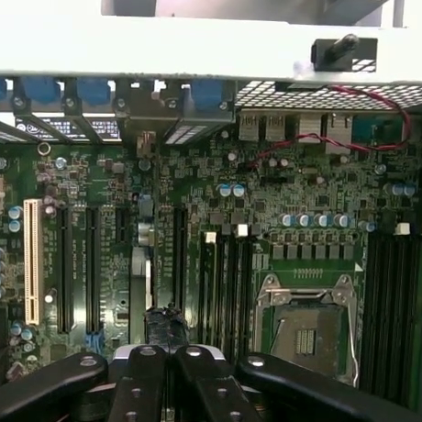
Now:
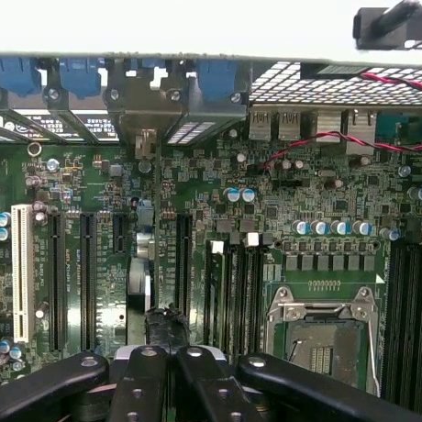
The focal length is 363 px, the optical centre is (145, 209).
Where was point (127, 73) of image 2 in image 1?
[131, 85]
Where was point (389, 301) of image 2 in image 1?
[367, 287]
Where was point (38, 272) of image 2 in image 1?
[48, 261]
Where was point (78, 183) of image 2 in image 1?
[84, 179]
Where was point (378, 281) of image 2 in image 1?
[357, 269]
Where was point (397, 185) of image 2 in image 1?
[374, 182]
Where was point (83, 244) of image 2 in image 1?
[89, 235]
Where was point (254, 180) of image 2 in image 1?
[244, 177]
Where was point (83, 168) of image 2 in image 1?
[89, 166]
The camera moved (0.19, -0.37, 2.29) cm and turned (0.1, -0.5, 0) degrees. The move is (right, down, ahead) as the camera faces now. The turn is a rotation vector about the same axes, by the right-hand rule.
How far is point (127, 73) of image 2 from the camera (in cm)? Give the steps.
Same point in image 1: (131, 85)
Lens distortion: small
Corrected for the turn = (131, 85) rotated by (-0.1, 0.5, 0) degrees = (134, 86)
Parallax in y = 86 − 73 = 13 px
Pixels from centre = 86 − 209 = -123 px
Depth = (focal length × move down − pixels from centre × move ahead) ÷ parallax = (363 × (-0.37) − (-123) × 2.29) ÷ 13 = (-134.31 − (-281.67)) ÷ 13 = 147.36 ÷ 13 = 11.3 cm
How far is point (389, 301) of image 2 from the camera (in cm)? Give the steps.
Same point in image 1: (367, 287)
Lens distortion: small
Corrected for the turn = (367, 287) rotated by (-0.1, 0.5, 0) degrees = (371, 288)
Parallax in x = 371 − 389 = -18 px
Pixels from centre = 371 − 145 = 226 px
Depth = (focal length × move right − pixels from centre × move ahead) ÷ parallax = (363 × 0.19 − 226 × 2.29) ÷ (-18) = (68.97 − 517.54) ÷ (-18) = -448.57 ÷ (-18) = 24.9 cm
